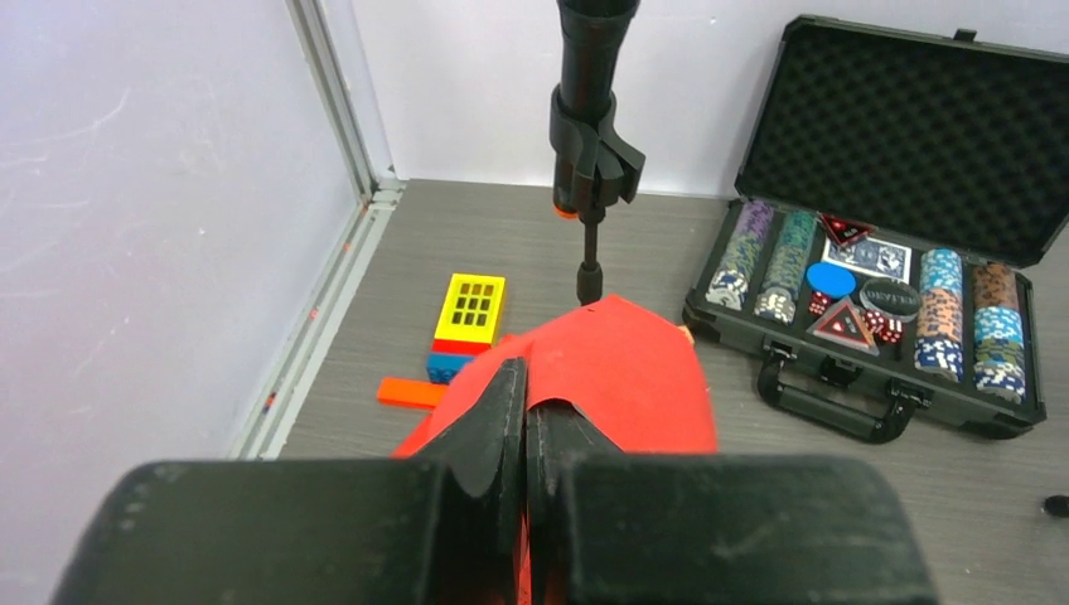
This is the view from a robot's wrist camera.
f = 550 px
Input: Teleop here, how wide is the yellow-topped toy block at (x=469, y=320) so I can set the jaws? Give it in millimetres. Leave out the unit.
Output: 67
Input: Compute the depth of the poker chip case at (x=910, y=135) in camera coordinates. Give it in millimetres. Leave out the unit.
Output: 604
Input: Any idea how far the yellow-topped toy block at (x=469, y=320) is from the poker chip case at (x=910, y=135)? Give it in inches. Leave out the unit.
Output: 21.1
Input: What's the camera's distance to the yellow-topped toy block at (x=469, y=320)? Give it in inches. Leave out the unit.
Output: 24.2
